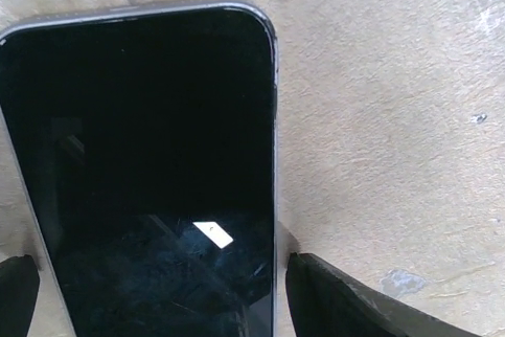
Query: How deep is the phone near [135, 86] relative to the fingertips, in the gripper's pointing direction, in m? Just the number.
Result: 0.011
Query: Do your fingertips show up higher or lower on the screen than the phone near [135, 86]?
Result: lower
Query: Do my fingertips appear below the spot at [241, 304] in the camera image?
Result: no
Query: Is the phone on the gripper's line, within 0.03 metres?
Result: no
